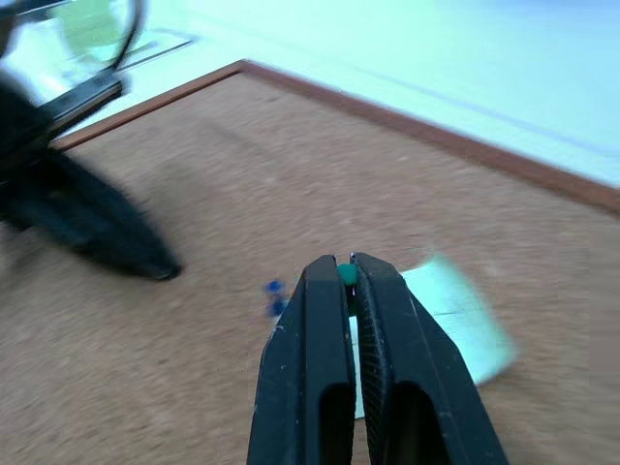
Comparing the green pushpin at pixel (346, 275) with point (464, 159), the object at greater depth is point (464, 159).
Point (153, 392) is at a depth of 13.1 centimetres.
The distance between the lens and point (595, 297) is 13.7 centimetres.
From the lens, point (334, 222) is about 18.1 centimetres away.
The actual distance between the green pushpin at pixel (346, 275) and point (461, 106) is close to 22.1 centimetres.
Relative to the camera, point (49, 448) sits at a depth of 12.1 centimetres.
